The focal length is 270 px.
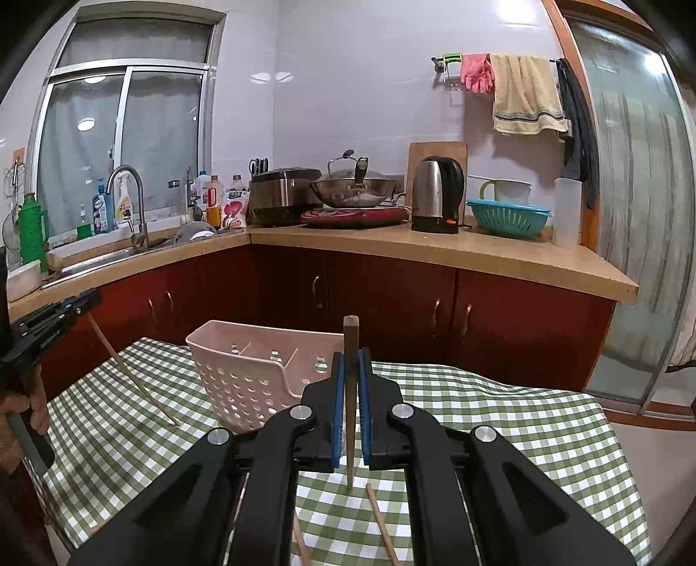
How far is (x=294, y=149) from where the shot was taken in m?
1.400

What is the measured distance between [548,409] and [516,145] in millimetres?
944

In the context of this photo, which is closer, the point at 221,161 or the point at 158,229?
the point at 158,229

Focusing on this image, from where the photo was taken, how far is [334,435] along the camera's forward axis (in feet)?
0.227

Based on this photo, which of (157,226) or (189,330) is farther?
(157,226)

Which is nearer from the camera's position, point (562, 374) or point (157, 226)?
point (562, 374)

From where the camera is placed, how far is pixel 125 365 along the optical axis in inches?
16.40

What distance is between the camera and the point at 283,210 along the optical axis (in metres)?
0.988

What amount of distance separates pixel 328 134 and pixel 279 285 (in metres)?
0.896

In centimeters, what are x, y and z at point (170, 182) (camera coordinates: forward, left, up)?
(107.9, 94.1, 58.7)

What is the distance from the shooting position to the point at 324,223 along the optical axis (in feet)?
2.749

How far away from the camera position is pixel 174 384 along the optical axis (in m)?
0.395

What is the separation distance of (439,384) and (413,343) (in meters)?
0.242

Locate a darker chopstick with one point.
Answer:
(350, 392)

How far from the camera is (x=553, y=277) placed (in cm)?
39.6

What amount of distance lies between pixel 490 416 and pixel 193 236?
1068 mm

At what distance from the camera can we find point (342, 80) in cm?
107.8

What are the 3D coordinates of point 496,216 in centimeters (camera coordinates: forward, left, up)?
(69.4, -43.9, 23.3)
